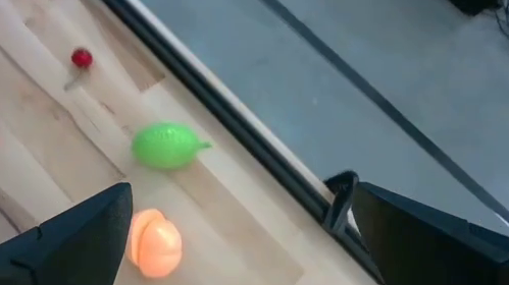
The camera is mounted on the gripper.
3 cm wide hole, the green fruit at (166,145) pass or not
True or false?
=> false
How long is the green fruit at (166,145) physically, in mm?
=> approximately 85 mm
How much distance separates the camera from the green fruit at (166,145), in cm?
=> approximately 33.9 cm
